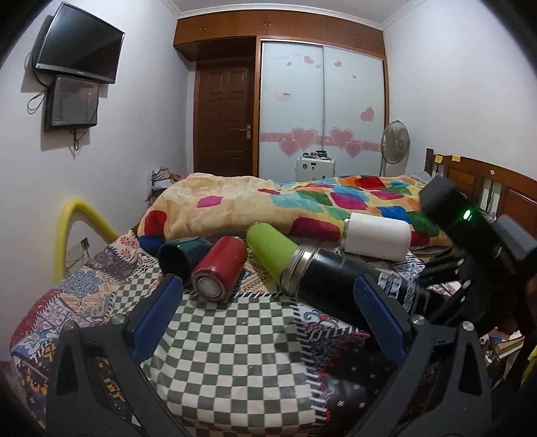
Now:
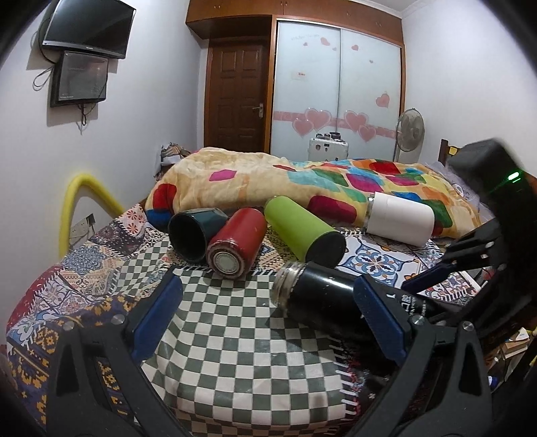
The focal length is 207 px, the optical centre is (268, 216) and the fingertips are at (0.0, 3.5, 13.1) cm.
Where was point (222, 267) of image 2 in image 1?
[206, 291]
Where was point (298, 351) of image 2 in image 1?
[272, 363]
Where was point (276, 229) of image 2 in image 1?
[257, 254]
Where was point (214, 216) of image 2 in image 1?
[198, 245]
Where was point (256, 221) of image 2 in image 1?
[236, 249]
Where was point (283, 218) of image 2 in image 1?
[262, 244]
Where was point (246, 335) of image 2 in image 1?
[227, 350]
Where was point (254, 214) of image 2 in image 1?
[234, 242]
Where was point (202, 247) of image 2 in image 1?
[188, 274]
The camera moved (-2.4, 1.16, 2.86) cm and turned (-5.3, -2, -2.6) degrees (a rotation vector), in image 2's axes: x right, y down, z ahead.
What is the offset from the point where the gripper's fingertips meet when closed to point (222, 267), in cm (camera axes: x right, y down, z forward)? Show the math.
Match in image 1: (206, 291)
Lens distortion: small
With the camera's turn undone = (206, 291) rotated by (5.3, 2, 2.6) degrees = (213, 267)
Parallax in x = 213 - 222 = -9 px, too small to triangulate
Depth by eye ≈ 24.3 cm
Right of the camera ≈ -5.6 cm
Down from the camera ≈ 6.2 cm
Offset = (right, down, depth) - fingertips = (-5.6, 6.2, 24.3) - (0.0, 3.5, 13.1) = (-5.6, 2.7, 11.2) cm
Would the fingertips close on that exact spot? no
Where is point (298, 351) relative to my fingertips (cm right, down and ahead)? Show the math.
Match in image 1: (272, 363)
Lens distortion: too large to triangulate
Depth by eye ≈ 16.1 cm
Right of the camera ≈ 2.7 cm
Down from the camera ≈ 12.5 cm
Offset = (right, down, depth) - fingertips = (2.7, 12.5, 16.1) - (0.0, 3.5, 13.1) = (2.7, 9.0, 3.0) cm
Would the fingertips close on that exact spot? no
